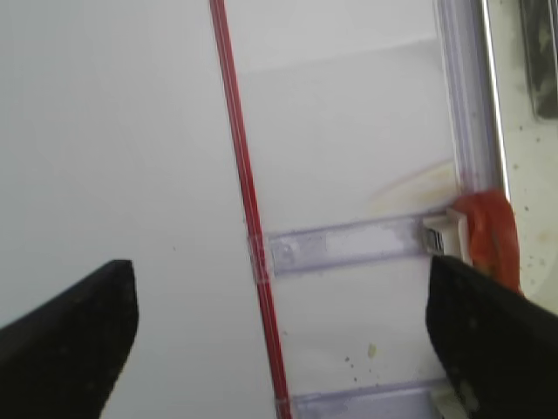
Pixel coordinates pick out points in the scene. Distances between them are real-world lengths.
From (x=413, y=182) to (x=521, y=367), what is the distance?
10.02 inches

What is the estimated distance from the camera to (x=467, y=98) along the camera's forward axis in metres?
0.316

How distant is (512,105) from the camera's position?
0.314m

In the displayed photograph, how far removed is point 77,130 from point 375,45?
0.236 metres

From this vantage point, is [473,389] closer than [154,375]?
Yes

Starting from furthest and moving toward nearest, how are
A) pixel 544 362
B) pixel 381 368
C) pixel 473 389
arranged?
pixel 381 368 → pixel 473 389 → pixel 544 362

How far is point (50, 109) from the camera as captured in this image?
0.333 meters

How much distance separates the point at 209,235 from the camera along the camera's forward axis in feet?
1.108

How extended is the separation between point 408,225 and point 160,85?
0.218 metres

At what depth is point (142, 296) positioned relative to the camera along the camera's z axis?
346mm

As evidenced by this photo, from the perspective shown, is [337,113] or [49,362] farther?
[337,113]

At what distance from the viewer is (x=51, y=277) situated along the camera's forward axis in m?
0.349

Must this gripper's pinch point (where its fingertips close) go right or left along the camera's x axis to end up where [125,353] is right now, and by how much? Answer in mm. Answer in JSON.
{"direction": "left", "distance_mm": 42}

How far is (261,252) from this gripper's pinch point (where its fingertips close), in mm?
218

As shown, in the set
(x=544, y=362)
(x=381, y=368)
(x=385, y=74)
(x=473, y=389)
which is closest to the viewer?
(x=544, y=362)

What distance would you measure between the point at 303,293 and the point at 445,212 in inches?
4.96

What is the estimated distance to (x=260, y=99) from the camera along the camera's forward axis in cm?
32.4

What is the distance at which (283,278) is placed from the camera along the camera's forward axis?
13.33 inches

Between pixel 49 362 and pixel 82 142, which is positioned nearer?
pixel 49 362

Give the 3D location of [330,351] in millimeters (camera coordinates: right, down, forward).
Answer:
(41, 129, 343)

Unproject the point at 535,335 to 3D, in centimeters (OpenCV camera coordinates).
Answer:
(4.5, 2.6, 7.6)

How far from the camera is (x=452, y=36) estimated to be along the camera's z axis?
311 mm

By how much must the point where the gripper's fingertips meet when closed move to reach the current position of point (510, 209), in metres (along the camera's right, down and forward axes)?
(0.140, -0.016, 0.143)

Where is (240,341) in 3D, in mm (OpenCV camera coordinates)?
(-32, 123, 346)

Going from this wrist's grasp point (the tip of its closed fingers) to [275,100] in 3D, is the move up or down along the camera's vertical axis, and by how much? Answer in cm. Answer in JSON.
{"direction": "up", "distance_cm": 9.5}

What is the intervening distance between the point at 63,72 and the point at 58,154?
0.064m

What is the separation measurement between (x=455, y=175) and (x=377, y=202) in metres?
0.061
